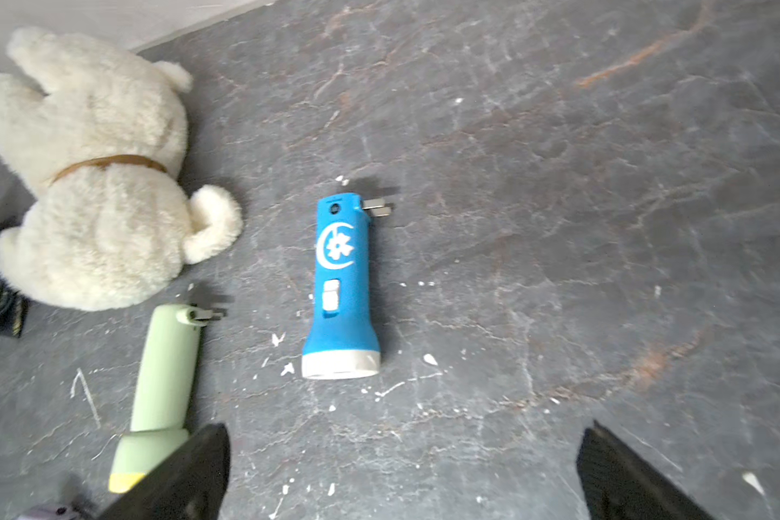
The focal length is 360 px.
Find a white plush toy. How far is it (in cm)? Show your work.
Location: (91, 137)
Opposite edges: (78, 34), (130, 304)
Apparent span = sqrt((130 - 78)**2 + (304 - 34)**2) = 275 px
Physical span ~ 22.8 cm
Distance = focal length * physical span / apparent span = 360 * 22.8 / 275 = 29.8 cm
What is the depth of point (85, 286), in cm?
26.3
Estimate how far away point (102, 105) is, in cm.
30.7
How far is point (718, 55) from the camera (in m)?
0.214
